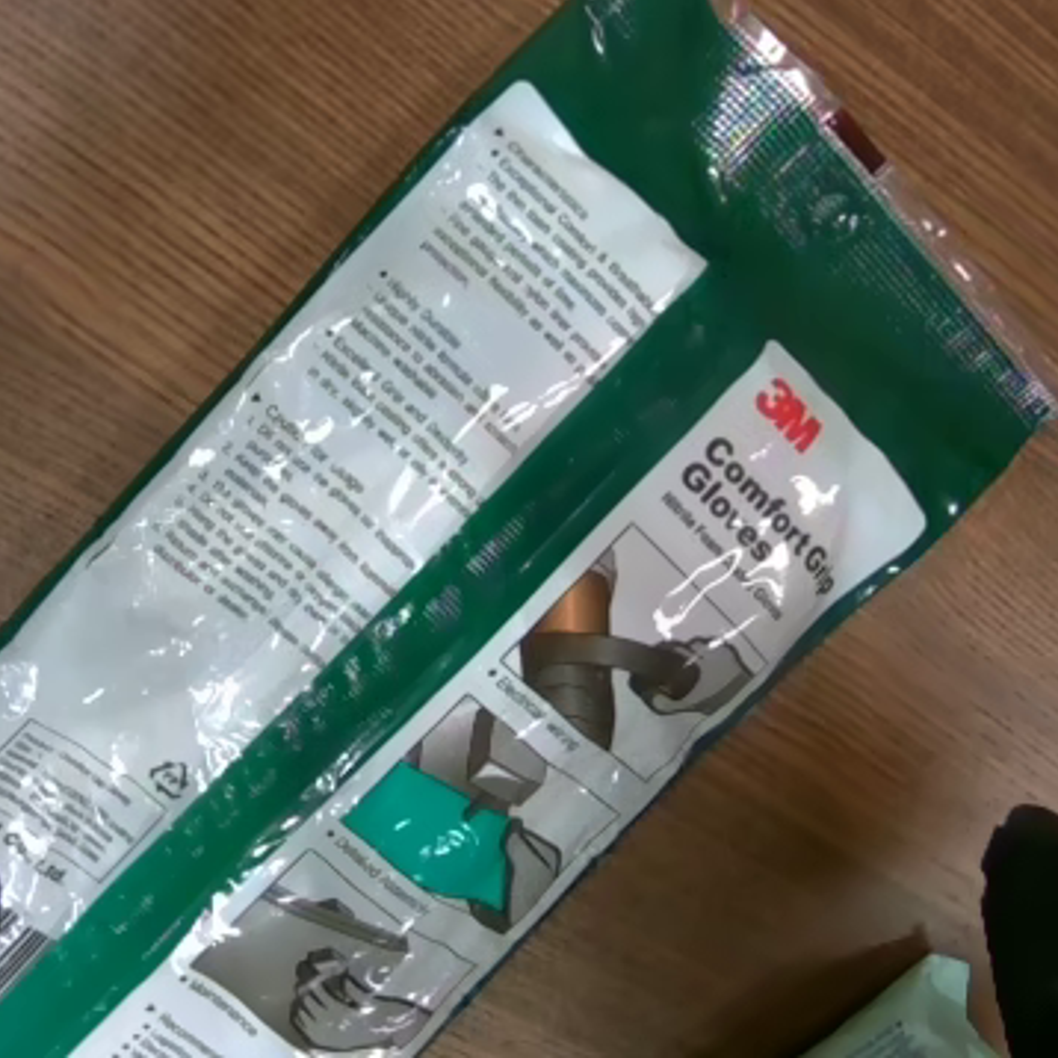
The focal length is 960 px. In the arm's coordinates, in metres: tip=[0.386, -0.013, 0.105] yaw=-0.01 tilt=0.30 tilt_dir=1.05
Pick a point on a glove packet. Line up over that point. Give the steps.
Glove packet: pixel (435, 557)
Spot straight below the gripper: (420, 597)
Error right in the image: about 0.004 m
Error up in the image: about 0.008 m
Image right, in the arm's axes = (cos(yaw), sin(yaw)) = (cos(-0.01), sin(-0.01)) = (1.000, -0.010)
Image up, in the arm's axes = (-sin(yaw), cos(yaw)) = (0.010, 1.000)
Move = error right * image right + error up * image up = 0.004 * (1.000, -0.010) + 0.008 * (0.010, 1.000) = (0.004, 0.008) m
Target = tip + move = (0.386, -0.013) + (0.004, 0.008) = (0.390, -0.005) m
Distance to move = sqrt(0.004^2 + 0.008^2) = 0.009 m
Lined up before the move (within 0.02 m)? 0.009 < 0.02, so yes
